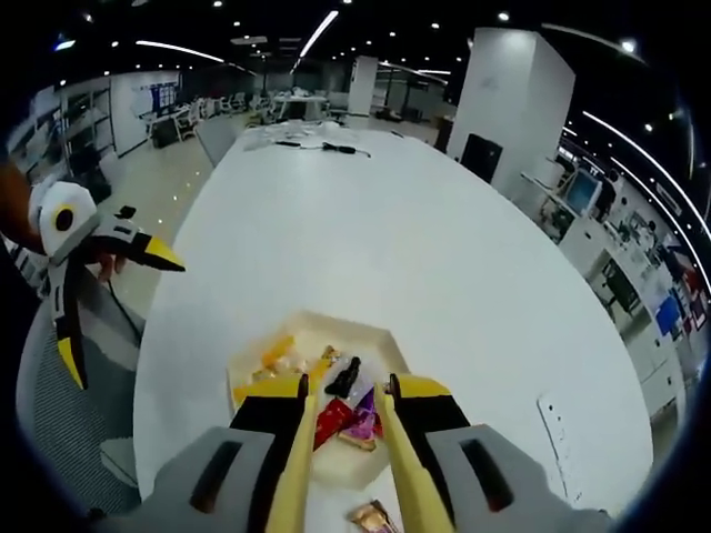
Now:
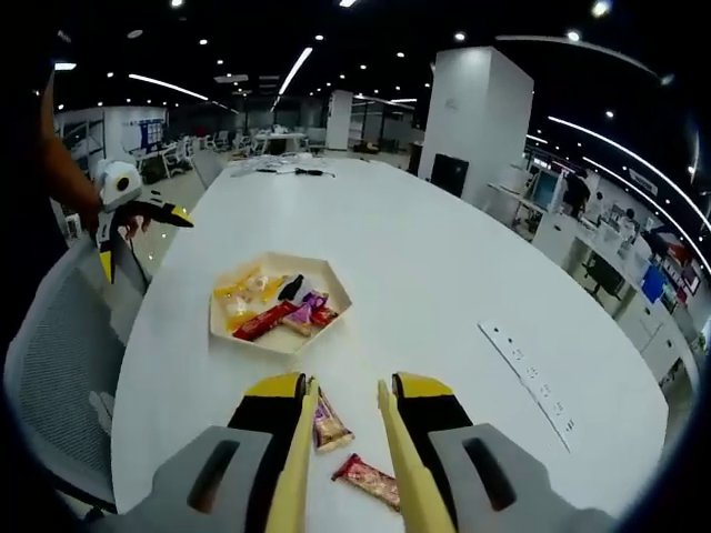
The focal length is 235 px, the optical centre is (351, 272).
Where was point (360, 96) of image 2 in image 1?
[386, 63]
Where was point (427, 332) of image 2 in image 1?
[493, 420]
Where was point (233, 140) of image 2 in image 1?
[250, 102]
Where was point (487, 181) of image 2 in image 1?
[520, 170]
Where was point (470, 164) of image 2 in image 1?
[504, 150]
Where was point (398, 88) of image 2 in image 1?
[427, 58]
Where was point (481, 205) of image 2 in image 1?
[510, 194]
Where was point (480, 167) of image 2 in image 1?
[514, 154]
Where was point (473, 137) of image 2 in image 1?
[510, 122]
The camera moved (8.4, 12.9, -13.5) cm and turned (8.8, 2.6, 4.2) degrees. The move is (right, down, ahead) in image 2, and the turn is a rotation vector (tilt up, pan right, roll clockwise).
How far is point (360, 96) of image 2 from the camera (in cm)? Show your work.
Match in image 1: (386, 63)
Lens distortion: too large to triangulate
Depth by eye ≈ 513.2 cm
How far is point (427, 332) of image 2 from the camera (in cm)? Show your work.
Match in image 1: (493, 420)
Lens distortion: too large to triangulate
Depth by eye ≈ 34.1 cm
